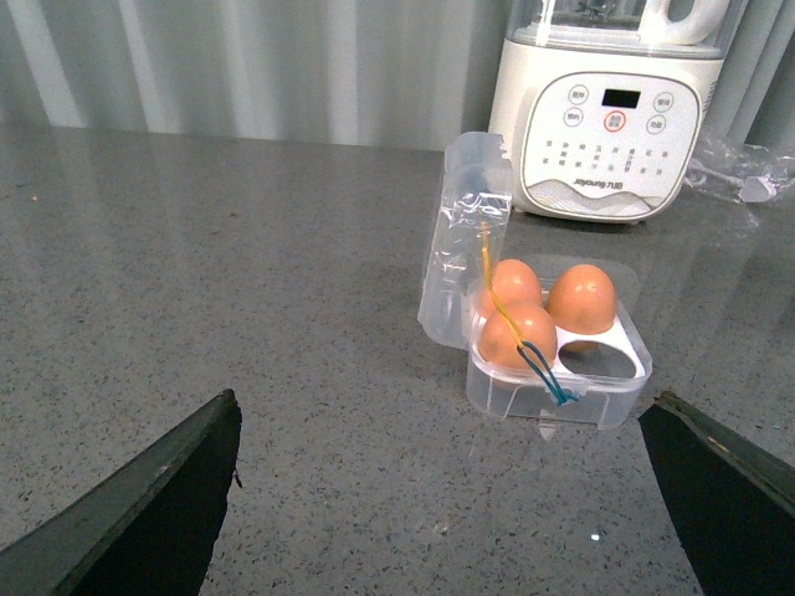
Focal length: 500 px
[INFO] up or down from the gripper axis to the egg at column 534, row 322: down
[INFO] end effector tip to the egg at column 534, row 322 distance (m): 0.18
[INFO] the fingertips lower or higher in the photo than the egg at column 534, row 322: lower
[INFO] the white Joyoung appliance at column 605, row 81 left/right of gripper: right
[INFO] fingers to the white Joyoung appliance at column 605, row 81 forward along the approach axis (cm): 41
